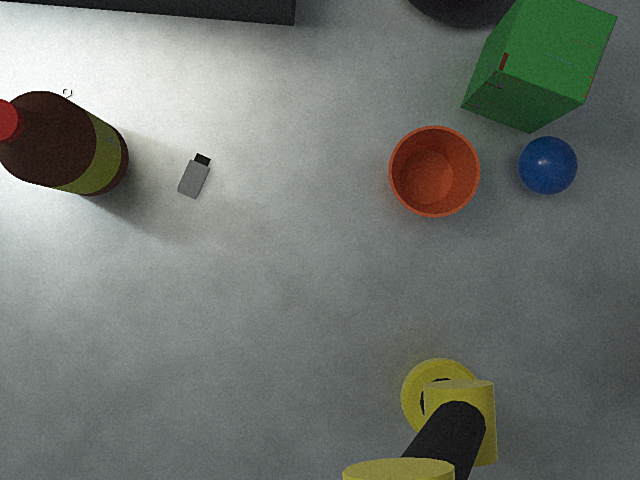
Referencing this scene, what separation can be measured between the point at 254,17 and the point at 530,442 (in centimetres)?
49.3

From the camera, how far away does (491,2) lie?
1.03m

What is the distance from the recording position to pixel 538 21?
2.700 feet

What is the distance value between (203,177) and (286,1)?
0.640 ft

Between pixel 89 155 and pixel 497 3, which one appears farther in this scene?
pixel 497 3

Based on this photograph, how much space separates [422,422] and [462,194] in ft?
0.72

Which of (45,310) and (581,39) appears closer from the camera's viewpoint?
(581,39)

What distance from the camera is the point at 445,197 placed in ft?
3.38

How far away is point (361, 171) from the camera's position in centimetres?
103.8

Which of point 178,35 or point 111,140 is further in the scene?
point 178,35

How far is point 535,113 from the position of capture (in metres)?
0.93

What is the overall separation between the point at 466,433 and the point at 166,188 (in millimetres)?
429

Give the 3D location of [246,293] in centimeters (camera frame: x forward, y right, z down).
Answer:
(103.7, -7.2, 5.2)

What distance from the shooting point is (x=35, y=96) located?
0.83 meters

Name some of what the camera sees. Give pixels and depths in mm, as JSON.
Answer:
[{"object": "cup", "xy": [434, 171], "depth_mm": 1034}, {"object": "box", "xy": [538, 63], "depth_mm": 823}]

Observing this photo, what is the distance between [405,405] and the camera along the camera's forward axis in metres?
1.00

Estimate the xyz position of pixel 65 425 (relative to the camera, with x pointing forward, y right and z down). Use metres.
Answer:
(1.036, -0.249, 0.182)

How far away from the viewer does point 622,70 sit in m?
1.04
